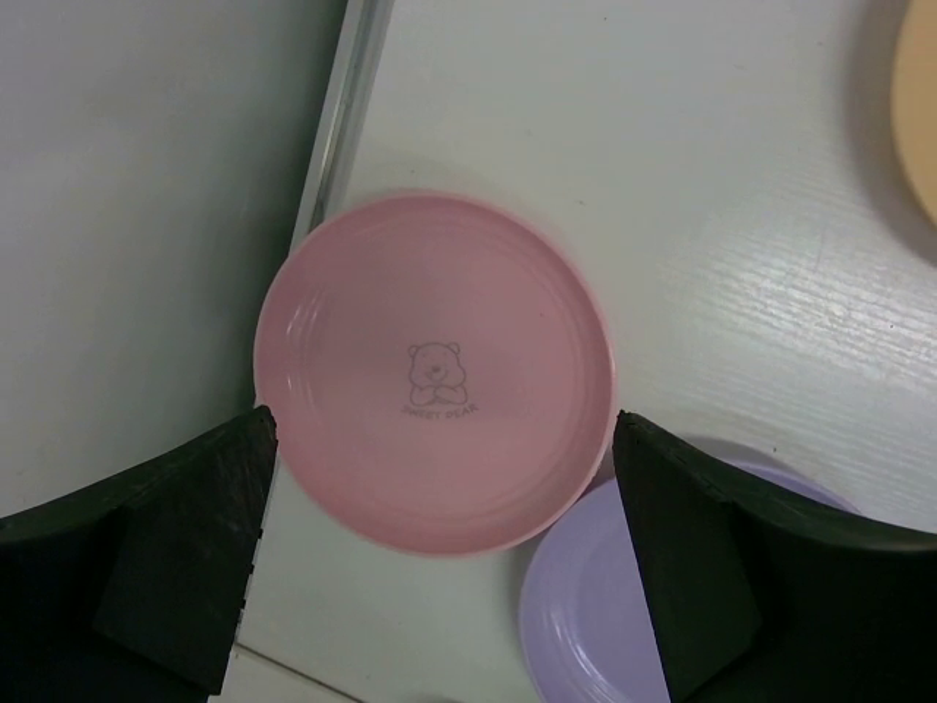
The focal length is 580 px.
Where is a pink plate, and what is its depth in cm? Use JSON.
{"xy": [437, 374], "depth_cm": 32.7}
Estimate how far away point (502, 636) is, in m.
0.35
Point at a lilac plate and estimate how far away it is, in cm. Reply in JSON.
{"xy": [600, 615], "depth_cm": 32.4}
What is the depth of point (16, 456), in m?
0.29
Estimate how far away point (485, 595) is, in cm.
34.5
